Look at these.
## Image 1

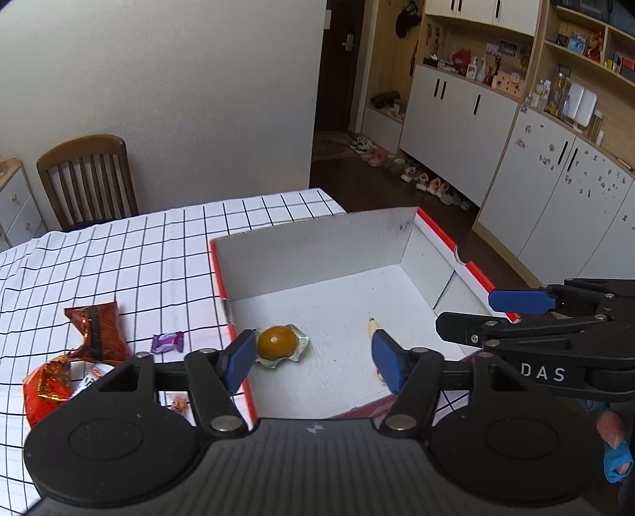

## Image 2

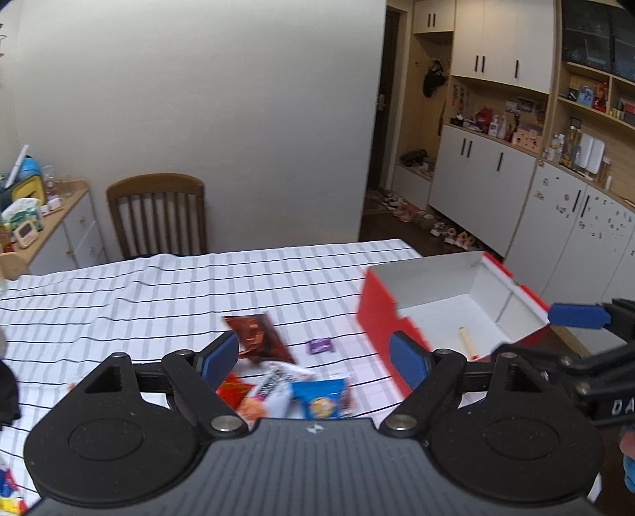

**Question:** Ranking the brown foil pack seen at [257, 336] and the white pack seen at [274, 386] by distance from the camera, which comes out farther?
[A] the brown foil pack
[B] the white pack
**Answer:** A

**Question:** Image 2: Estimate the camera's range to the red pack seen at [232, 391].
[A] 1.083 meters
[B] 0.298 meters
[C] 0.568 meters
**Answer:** B

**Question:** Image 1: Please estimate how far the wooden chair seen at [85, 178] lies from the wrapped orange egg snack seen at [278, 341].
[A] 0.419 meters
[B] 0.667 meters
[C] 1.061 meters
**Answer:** C

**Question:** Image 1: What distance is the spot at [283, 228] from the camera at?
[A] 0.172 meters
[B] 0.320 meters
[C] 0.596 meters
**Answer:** B

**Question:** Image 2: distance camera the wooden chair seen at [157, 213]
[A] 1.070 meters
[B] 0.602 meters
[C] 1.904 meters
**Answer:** A

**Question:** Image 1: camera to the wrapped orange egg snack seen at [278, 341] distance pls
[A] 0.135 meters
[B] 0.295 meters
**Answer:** B

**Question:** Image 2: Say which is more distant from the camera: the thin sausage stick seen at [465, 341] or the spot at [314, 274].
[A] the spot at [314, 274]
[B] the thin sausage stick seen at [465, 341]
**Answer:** A

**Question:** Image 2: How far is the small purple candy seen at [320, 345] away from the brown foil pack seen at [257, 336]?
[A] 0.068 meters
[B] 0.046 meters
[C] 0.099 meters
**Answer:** C

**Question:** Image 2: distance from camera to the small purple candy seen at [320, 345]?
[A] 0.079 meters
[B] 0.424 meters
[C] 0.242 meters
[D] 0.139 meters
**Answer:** B

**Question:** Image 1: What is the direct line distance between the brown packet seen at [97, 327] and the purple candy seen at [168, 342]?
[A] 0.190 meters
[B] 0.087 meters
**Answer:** B

